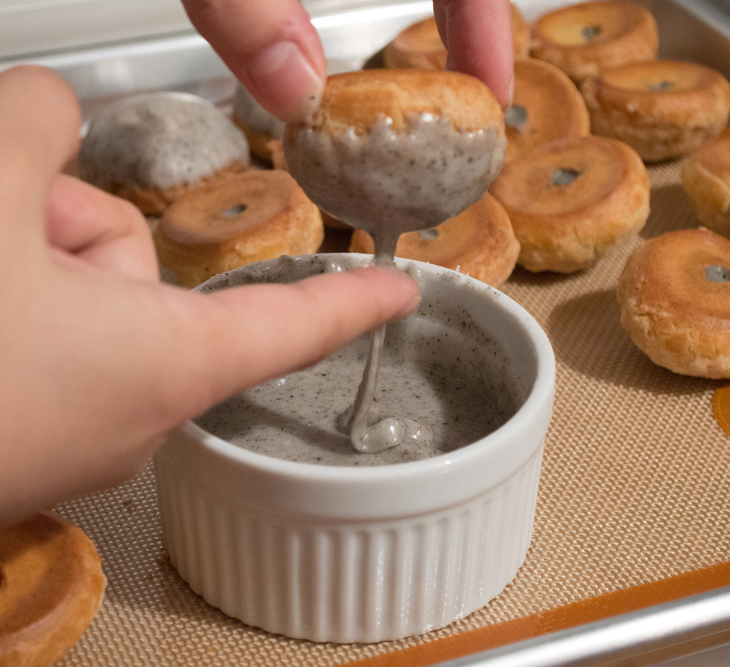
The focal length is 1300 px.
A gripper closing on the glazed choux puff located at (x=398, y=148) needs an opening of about 4.7 centimetres.
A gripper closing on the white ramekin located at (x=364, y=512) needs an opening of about 8.8 centimetres.
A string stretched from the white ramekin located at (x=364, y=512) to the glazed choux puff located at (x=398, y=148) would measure 7.8 centimetres.
